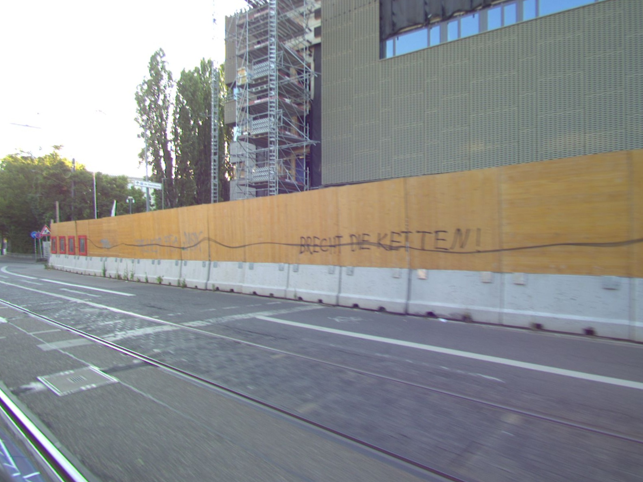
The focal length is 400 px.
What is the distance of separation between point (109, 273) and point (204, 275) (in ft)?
29.1

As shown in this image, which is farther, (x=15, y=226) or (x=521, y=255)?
(x=15, y=226)

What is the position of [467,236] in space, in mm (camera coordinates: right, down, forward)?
(2983, -81, 8246)

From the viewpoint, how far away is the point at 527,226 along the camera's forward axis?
7525mm

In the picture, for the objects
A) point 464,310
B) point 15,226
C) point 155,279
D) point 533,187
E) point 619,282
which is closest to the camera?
point 619,282

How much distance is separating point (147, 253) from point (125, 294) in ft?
13.7

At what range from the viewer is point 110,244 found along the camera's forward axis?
67.0 ft

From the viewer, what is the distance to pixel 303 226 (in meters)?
11.3

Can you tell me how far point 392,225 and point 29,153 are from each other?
53905 mm

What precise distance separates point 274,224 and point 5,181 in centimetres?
4647

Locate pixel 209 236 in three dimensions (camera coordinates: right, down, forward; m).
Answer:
(-4.00, -0.15, 14.36)

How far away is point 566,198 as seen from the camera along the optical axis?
23.1ft

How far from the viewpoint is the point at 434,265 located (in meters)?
8.74

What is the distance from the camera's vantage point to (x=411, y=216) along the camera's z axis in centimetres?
899

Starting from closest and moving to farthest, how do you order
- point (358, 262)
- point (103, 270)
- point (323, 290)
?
point (358, 262), point (323, 290), point (103, 270)

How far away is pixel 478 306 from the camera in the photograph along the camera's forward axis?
806cm

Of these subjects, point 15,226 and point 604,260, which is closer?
point 604,260

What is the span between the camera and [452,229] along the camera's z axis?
8.47m

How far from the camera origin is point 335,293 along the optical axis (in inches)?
410

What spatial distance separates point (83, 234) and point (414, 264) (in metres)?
20.8

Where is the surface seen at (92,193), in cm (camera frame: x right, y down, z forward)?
(-2287, -466, 4020)

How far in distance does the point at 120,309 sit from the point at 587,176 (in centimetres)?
1025

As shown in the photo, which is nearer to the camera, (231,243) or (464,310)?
(464,310)
